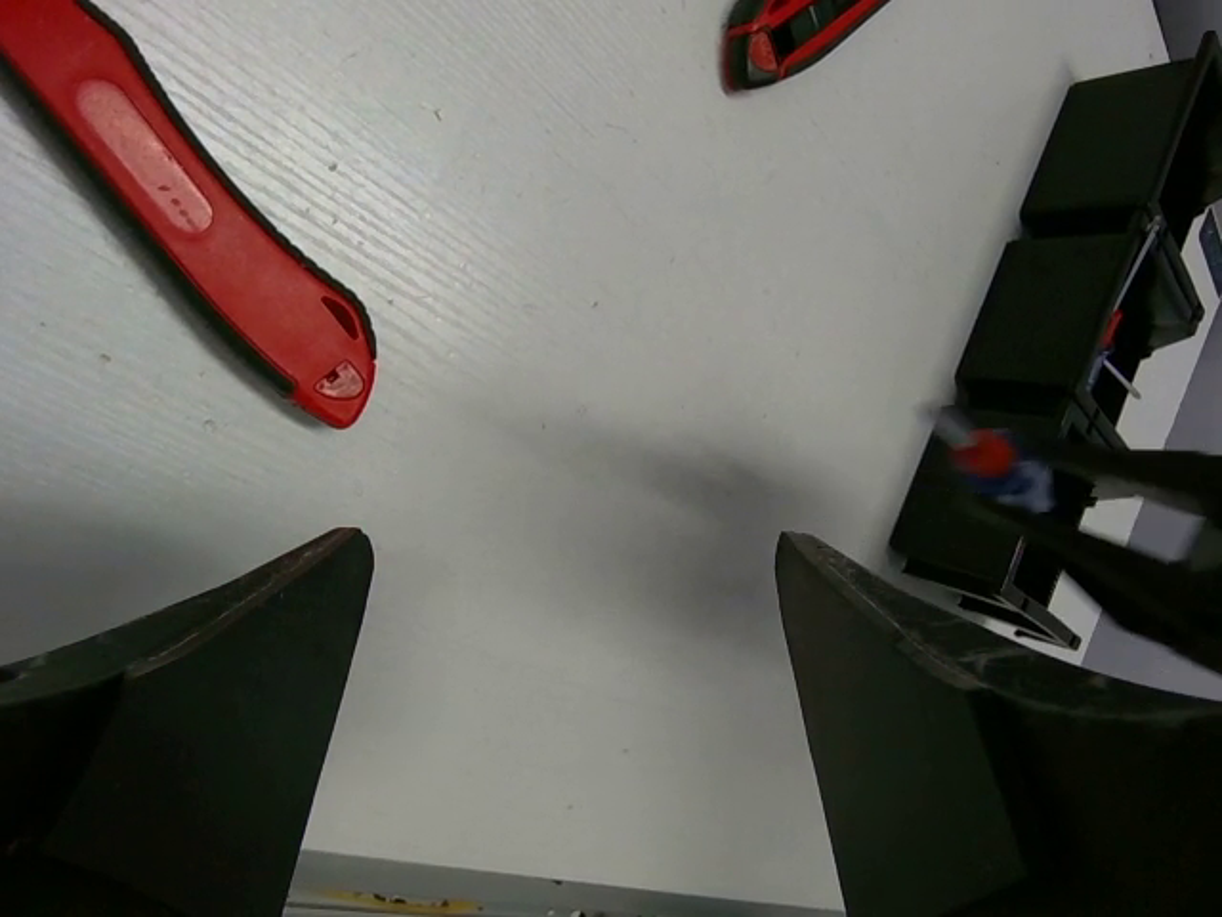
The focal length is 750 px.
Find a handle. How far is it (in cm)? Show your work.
Position in the image: (298, 325)
Edge pixels: (147, 237), (222, 172)
Size in pixels = √((222 − 147)² + (237 − 172)²) = 99 px
Actual size ≈ 2.8 cm
Depth = focal length × actual size / size in pixels = 750 × 2.8 / 99 = 21.2 cm
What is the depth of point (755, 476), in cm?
39.3
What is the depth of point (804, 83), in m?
0.361
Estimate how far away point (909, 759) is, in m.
0.086
